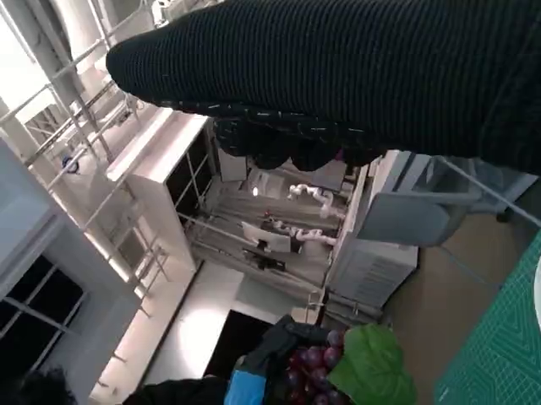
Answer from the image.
The glove near <355, 76> has a depth from the camera of 7.1 centimetres.
The distance between the lens and the surface at <310, 24> is 7.3 centimetres.
The surface at <362, 91> has a depth from the camera of 7.1 centimetres.
In the real scene, the glove near <355, 76> and the surface at <310, 24> are separated by 1.5 centimetres, point to point.
